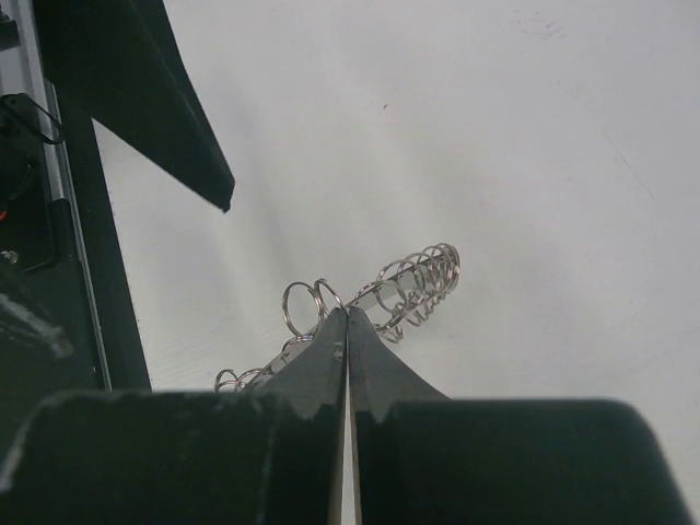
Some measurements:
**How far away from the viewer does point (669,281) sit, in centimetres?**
about 33.8 centimetres

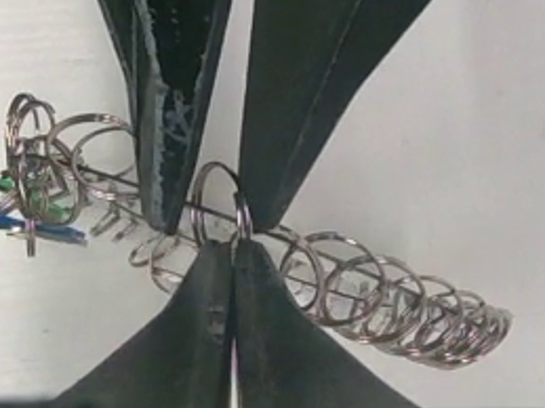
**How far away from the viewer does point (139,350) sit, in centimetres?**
about 9.7 centimetres

